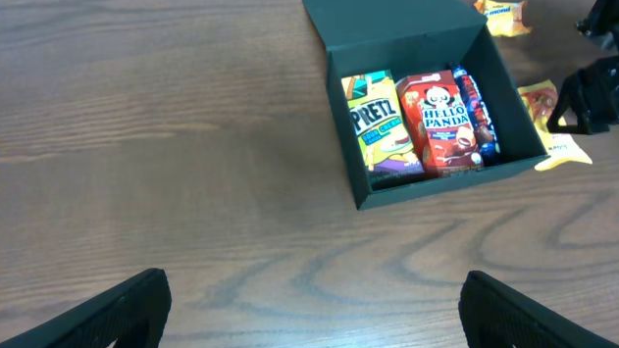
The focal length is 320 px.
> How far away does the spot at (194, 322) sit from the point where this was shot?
About 36.1 cm.
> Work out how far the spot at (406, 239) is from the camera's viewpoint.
About 38.2 cm.
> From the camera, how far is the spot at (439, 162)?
About 35.7 cm.
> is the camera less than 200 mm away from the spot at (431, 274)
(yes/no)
No.
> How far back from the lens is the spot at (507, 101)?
About 36.3 cm.
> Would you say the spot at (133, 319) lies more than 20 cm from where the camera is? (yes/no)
No.
